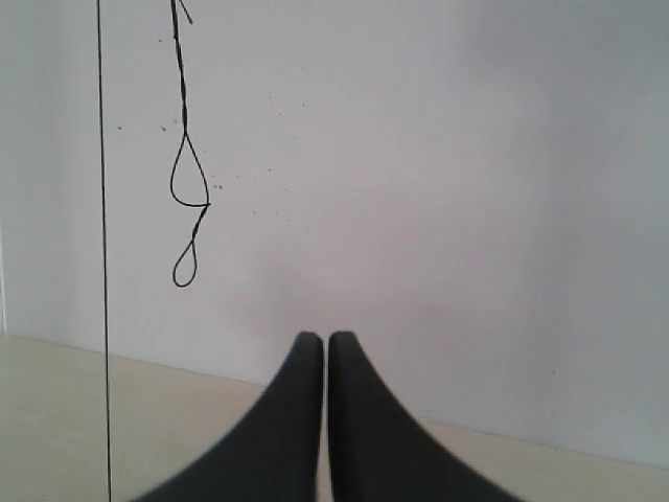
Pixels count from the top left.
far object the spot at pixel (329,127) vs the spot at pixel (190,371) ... spot at pixel (190,371)
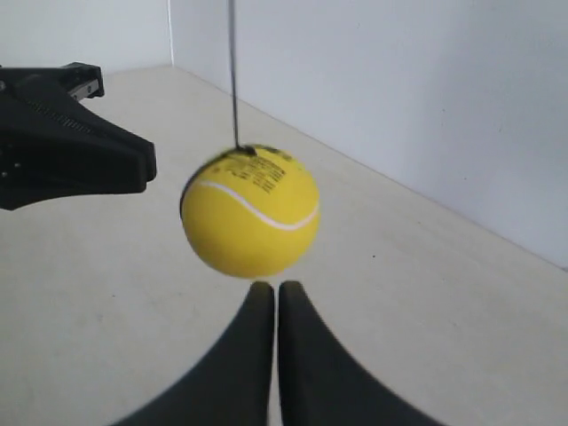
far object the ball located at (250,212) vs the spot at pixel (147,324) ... spot at pixel (147,324)
